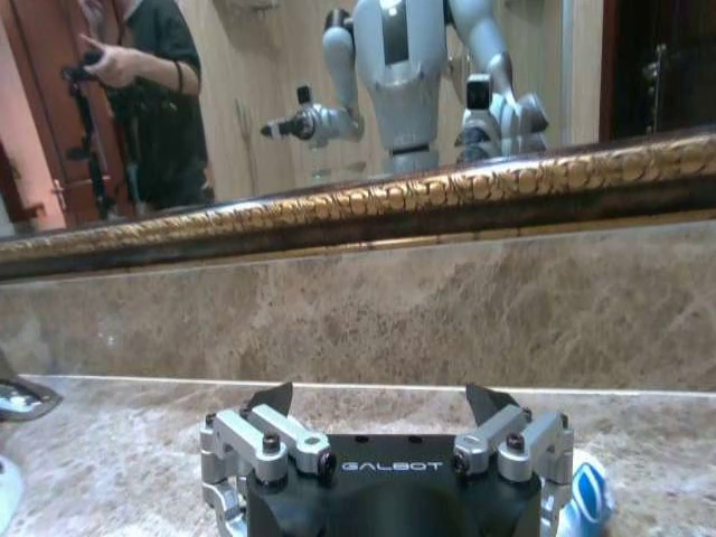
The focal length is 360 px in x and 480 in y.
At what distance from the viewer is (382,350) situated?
1.349 ft

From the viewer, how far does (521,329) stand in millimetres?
362

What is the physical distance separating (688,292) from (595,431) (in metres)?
0.119

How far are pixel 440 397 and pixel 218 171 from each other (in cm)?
223.6

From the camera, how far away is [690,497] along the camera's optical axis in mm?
261

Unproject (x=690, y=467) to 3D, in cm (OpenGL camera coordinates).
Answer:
(25.2, -10.9, -27.8)

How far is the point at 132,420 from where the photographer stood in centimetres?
45.8

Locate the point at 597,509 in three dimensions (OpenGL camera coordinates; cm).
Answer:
(15.1, -11.2, -23.2)

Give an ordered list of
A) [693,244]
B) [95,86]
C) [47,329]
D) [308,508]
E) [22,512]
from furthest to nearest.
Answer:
[95,86], [47,329], [22,512], [693,244], [308,508]

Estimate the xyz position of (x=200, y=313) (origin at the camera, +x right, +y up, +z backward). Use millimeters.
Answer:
(-209, -36, -475)

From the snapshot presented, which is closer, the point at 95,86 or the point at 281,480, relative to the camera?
the point at 281,480

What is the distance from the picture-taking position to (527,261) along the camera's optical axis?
346 mm

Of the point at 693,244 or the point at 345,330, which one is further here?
the point at 345,330

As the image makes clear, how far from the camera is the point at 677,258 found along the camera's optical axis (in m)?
0.310

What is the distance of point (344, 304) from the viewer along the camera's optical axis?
1.353 feet

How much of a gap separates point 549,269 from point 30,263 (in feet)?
2.297

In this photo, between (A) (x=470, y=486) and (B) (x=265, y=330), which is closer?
(A) (x=470, y=486)

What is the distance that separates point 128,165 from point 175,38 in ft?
1.417

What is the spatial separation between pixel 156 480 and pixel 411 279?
0.989 ft

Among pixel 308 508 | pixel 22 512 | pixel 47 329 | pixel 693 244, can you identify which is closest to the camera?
pixel 308 508

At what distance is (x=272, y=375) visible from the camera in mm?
464

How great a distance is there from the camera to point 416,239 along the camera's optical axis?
37.1 centimetres

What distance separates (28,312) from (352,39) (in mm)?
1001
